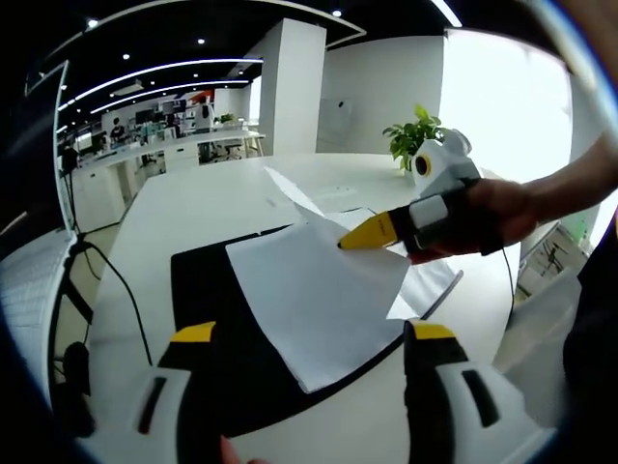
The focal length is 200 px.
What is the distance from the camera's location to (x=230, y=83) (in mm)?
5151

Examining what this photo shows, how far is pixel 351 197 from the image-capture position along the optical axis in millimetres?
607

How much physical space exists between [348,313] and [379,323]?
44 mm

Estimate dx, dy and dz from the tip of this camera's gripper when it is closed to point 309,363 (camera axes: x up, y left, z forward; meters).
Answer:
(-0.087, 0.006, 0.076)

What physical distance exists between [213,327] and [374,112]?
3.26 m

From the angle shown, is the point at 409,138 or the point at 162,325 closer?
the point at 162,325

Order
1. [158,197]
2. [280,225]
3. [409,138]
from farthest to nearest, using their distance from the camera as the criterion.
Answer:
[409,138]
[158,197]
[280,225]

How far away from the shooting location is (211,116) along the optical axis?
3531 millimetres

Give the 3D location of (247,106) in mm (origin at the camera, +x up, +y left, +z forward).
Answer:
(4318, 2204, 5804)

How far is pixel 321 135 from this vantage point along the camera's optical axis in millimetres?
3549

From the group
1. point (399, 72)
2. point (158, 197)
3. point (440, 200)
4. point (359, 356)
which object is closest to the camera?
point (440, 200)

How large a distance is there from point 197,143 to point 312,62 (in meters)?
2.00

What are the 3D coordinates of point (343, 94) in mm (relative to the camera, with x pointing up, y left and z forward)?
(2383, -544, 2905)

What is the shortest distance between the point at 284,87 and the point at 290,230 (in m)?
2.73

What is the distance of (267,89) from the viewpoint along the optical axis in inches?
94.00

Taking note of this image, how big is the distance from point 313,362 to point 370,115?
3.25m

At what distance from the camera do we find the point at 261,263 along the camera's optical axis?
33.0 cm

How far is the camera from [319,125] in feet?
11.43

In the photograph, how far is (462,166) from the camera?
159mm

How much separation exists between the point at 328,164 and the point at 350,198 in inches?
17.01

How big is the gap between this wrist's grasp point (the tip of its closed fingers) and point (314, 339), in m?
0.12

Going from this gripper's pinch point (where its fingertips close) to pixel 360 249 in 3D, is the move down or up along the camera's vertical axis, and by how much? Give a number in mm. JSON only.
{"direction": "up", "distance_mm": 44}

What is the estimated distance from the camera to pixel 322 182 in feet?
2.35

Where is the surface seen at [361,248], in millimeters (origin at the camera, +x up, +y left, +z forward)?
(-14, -43, 171)

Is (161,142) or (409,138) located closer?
(409,138)

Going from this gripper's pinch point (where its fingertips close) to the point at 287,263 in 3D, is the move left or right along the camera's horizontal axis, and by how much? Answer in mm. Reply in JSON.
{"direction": "left", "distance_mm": 44}

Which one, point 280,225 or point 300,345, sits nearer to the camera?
point 300,345
